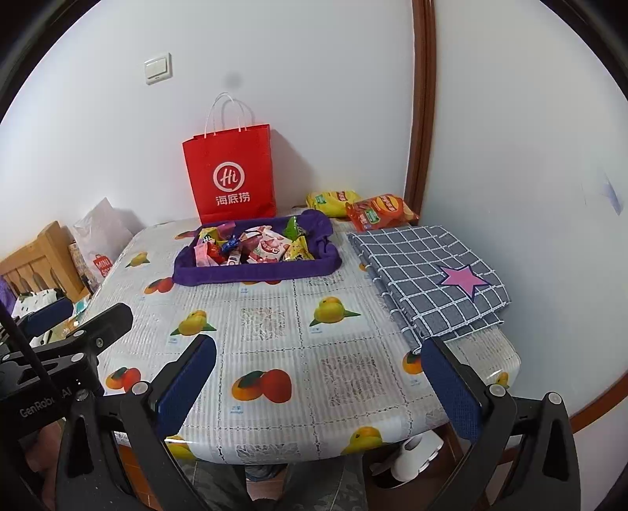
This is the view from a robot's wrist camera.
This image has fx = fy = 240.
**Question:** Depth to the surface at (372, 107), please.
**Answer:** 615 millimeters.

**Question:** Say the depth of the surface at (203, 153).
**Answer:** 519 millimeters.

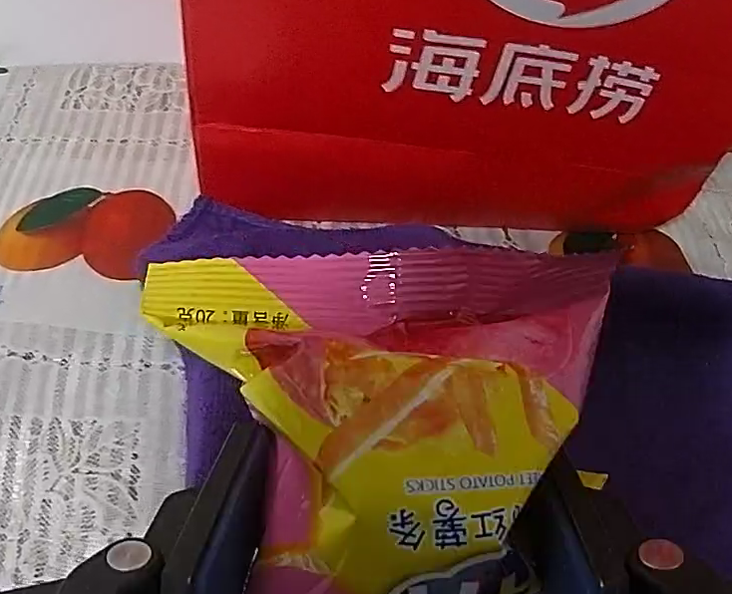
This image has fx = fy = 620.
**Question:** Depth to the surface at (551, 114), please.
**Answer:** 203 millimeters.

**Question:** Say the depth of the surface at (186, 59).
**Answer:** 184 millimeters.

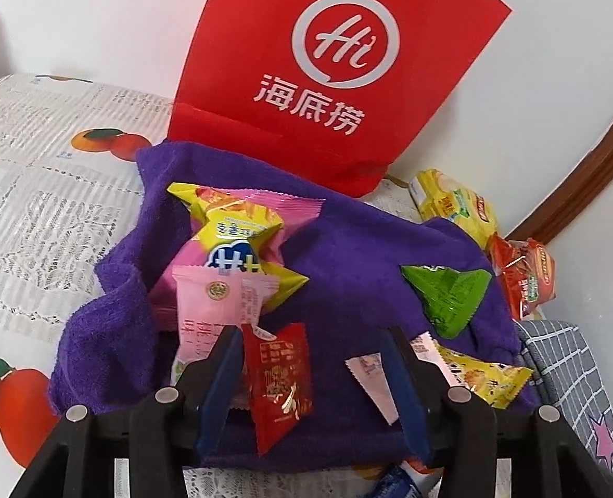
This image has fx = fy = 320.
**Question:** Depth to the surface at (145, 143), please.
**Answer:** 269 millimeters.

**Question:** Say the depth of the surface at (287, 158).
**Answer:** 295 millimeters.

